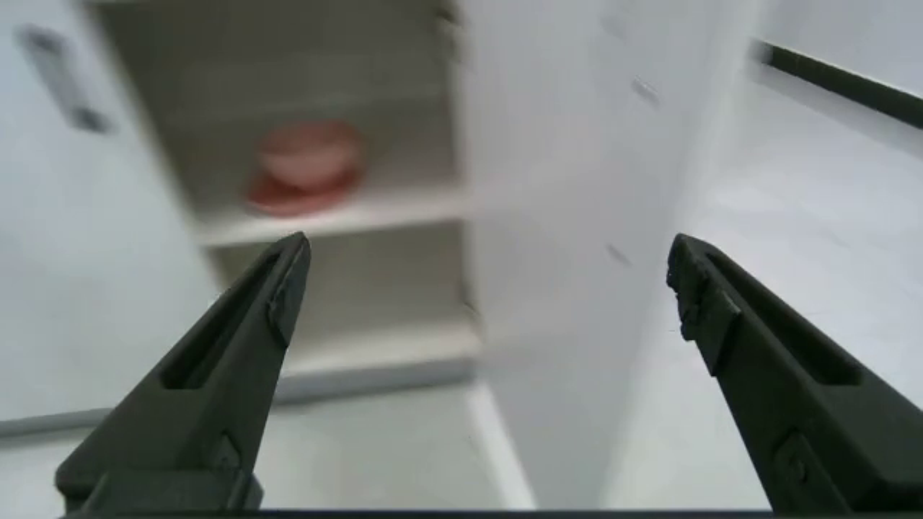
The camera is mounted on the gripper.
Width of the pink bowl at <303, 163> please.
Options: 0.138 m | 0.233 m
-> 0.138 m
How far away does the pink bowl at <303, 163> sit from the point where this was shot?
Options: 1.236 m | 0.653 m
-> 0.653 m
distance camera the cupboard handle at <43, 43>
Options: 1.249 m | 0.462 m | 0.759 m
-> 0.462 m
